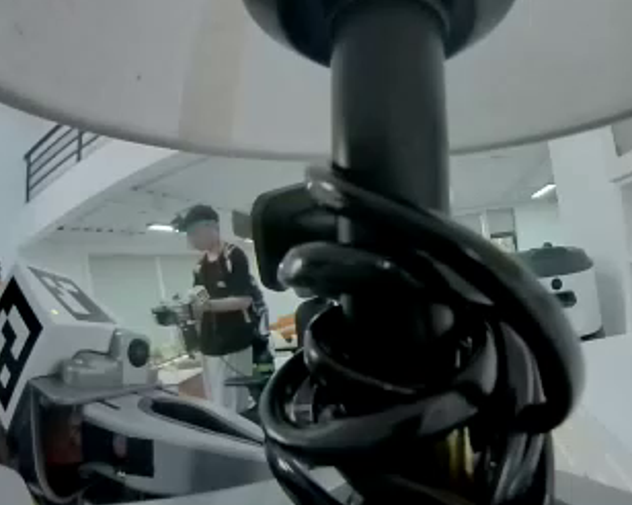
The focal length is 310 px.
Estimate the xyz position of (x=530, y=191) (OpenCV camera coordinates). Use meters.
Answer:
(2.258, -0.745, 2.822)

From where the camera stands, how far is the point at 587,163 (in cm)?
111.7

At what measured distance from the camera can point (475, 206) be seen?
3010 mm

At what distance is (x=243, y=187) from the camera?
375.4 cm

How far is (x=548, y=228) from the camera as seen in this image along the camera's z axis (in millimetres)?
2702

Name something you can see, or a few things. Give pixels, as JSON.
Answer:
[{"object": "black cord", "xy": [401, 428]}]

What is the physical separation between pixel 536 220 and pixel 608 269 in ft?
6.758

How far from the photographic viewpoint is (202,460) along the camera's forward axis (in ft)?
0.430

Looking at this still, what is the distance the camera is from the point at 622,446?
0.818ft

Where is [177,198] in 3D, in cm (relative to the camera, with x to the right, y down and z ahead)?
(-175.2, -68.2, 411.4)

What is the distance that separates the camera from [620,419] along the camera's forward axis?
0.976 feet

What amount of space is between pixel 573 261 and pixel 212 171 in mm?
3800

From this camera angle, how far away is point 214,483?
13.1 centimetres
